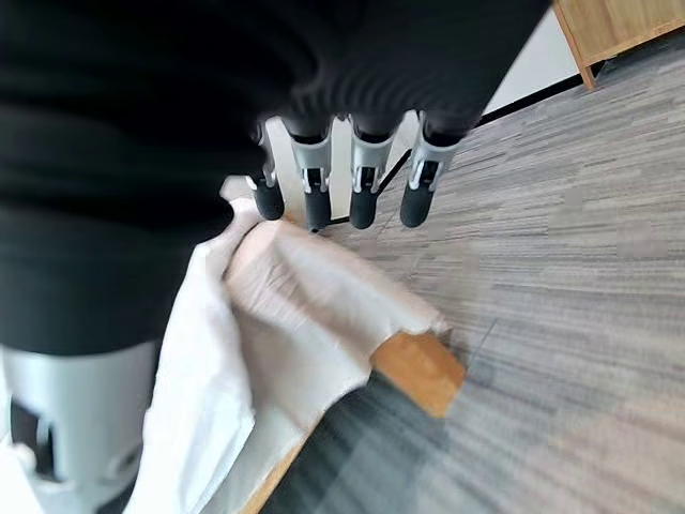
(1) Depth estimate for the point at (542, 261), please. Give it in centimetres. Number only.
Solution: 76.7
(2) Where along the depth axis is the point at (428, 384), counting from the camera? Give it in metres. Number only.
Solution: 0.666
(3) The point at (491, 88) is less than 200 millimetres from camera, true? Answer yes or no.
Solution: Yes.
